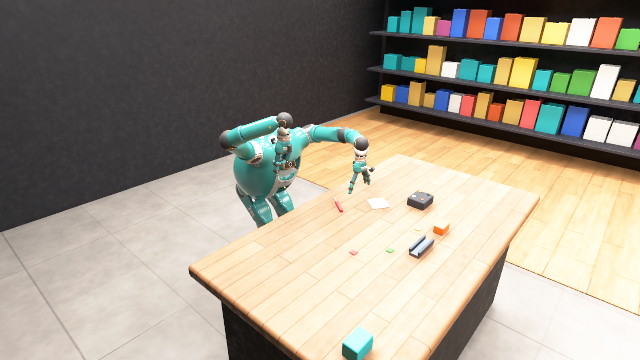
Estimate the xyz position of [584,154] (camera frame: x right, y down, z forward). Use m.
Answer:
(3.323, -0.320, 4.677)

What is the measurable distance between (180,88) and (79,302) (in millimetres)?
2336

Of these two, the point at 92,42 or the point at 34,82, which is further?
the point at 92,42

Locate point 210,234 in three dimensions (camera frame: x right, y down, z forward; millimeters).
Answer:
(-922, 459, 3134)

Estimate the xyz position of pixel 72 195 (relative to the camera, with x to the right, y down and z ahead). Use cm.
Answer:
(-230.1, 14.4, 346.0)

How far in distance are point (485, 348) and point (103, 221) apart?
10.331 ft

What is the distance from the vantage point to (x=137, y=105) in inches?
144.21

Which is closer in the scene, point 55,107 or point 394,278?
point 394,278

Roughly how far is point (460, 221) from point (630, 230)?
243.3 centimetres

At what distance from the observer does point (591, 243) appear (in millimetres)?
3061

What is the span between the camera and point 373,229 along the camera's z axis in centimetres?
179.8

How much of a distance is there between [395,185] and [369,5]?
15.343 ft

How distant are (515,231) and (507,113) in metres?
3.51

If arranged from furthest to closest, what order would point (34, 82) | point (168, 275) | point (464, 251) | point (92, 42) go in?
point (92, 42) > point (34, 82) > point (168, 275) > point (464, 251)

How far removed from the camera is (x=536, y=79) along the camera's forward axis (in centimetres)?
440.9

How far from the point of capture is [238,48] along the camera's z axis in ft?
14.24

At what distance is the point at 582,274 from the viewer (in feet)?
8.90

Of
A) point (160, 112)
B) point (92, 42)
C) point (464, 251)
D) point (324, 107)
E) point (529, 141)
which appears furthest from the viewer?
point (324, 107)

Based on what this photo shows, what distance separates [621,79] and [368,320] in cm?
440.1

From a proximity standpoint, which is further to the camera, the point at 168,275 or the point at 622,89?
the point at 622,89

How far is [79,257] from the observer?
283.9 centimetres

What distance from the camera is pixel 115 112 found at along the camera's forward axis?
3528 millimetres

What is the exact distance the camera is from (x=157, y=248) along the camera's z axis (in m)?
2.95
